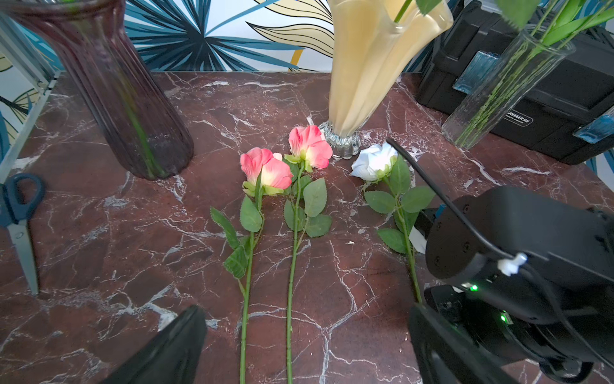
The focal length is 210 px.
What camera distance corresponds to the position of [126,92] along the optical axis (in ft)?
0.77

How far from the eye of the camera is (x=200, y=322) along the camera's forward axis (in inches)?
3.69

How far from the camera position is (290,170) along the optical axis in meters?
0.34

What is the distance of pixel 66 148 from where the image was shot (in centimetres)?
33.7

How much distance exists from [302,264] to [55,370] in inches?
10.76

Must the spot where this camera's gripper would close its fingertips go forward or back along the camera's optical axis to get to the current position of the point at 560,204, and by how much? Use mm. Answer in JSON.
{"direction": "forward", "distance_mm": 27}

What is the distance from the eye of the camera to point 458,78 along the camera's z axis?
451mm

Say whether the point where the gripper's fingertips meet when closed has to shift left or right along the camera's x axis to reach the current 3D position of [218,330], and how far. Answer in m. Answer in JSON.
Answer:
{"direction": "left", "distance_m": 0.104}

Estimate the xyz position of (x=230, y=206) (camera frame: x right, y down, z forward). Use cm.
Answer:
(-11.8, 2.3, 33.1)

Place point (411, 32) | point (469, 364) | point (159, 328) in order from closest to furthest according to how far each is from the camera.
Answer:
1. point (469, 364)
2. point (411, 32)
3. point (159, 328)

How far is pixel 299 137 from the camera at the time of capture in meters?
0.36

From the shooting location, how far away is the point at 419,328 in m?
0.09

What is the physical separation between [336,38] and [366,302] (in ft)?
1.05

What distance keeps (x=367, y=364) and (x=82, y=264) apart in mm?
368

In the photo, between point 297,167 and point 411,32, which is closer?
point 411,32

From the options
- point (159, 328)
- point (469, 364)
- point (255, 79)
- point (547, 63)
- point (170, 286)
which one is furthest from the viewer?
point (255, 79)

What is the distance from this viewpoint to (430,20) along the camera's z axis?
223 mm

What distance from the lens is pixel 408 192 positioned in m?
0.33

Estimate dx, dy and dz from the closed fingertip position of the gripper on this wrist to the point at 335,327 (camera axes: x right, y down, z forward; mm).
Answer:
(37, 111, 177)

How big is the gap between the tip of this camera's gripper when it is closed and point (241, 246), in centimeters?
17.8

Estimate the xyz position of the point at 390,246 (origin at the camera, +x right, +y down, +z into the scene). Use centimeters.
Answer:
(13.1, 8.1, 33.4)

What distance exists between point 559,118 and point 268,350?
0.67 metres

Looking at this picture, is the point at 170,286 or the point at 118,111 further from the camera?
the point at 170,286

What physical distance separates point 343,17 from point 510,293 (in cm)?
26.5

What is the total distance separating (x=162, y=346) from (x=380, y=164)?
0.34m

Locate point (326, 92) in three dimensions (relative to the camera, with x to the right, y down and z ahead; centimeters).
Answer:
(4.7, -21.7, 50.6)

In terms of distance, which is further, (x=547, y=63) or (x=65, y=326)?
(x=547, y=63)
